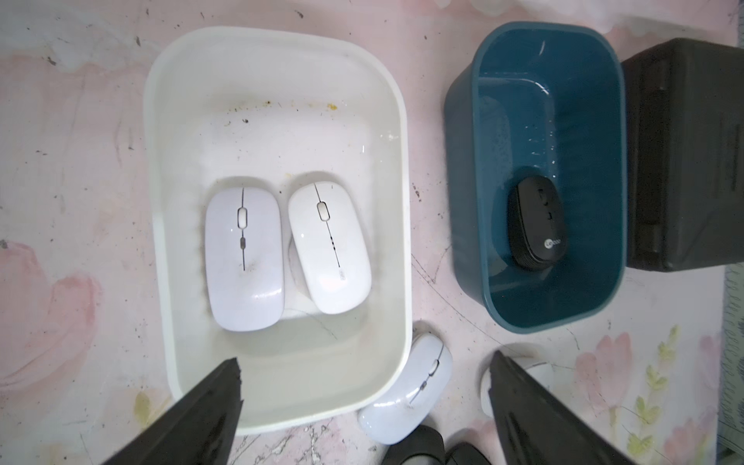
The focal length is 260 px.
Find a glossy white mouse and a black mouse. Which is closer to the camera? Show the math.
Glossy white mouse: pixel (244, 223), depth ~ 20.2 cm
Black mouse: pixel (536, 223), depth ~ 26.8 cm
Compare the depths: 20.2 < 26.8
Closer to the camera: glossy white mouse
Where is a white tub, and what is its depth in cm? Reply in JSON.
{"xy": [316, 97], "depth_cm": 23.1}
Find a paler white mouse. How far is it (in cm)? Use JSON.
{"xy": [391, 417], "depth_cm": 24.7}
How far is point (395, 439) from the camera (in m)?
0.254
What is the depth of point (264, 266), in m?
0.206
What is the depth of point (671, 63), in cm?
26.5
